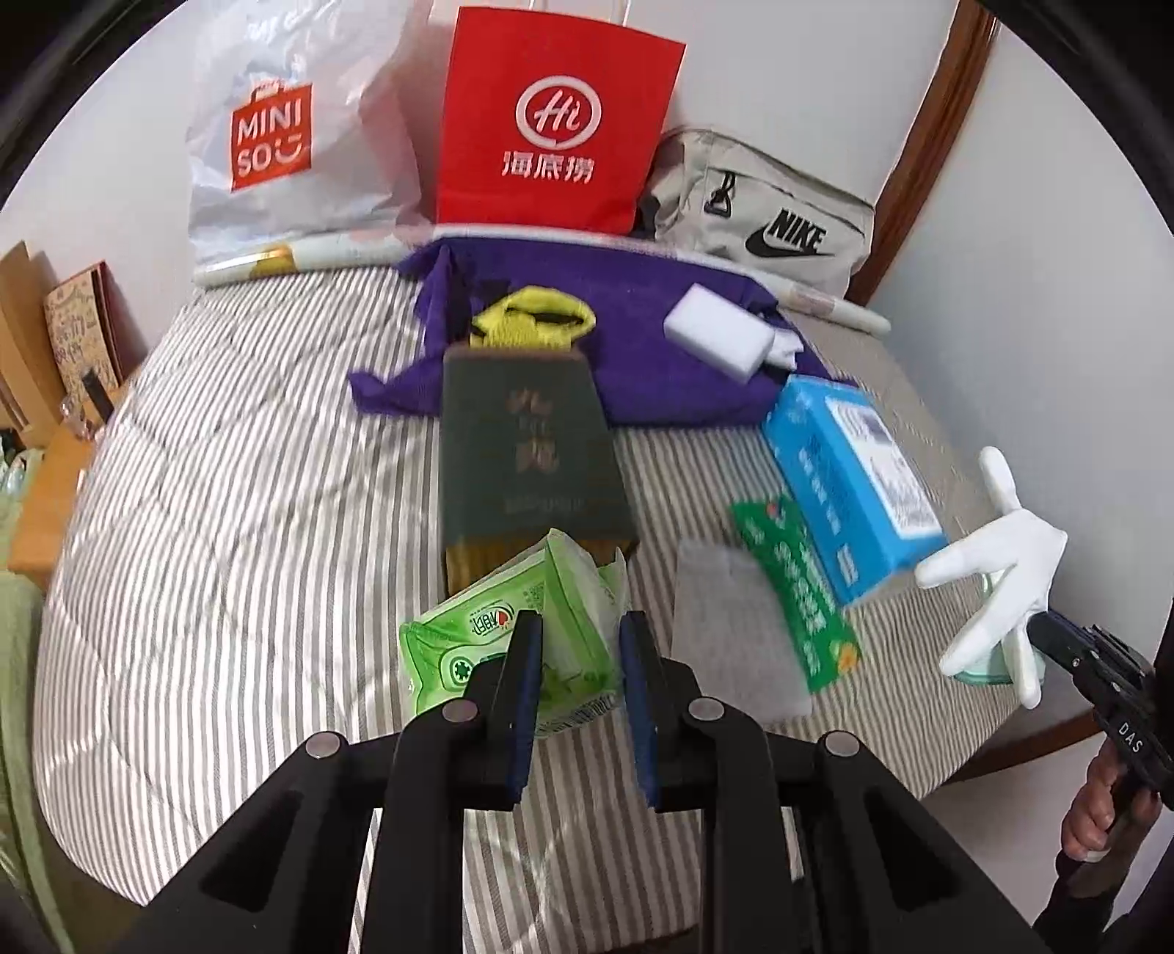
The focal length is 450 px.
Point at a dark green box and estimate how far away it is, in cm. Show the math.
Location: (527, 456)
Edge pixels: (438, 473), (612, 438)
Apparent size = √((612 − 438)² + (473 − 438)²) = 177 px
Actual size ≈ 7.8 cm
Depth = focal length × actual size / apparent size = 450 × 7.8 / 177 = 19.8 cm
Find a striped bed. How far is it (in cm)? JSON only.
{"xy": [219, 514], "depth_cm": 20.1}
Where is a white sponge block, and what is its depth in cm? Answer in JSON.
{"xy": [715, 331], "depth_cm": 32.3}
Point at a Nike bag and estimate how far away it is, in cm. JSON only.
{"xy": [763, 213], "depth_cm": 42.0}
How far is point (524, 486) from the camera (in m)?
0.178
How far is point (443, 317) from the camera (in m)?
0.269
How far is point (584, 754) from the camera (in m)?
0.183
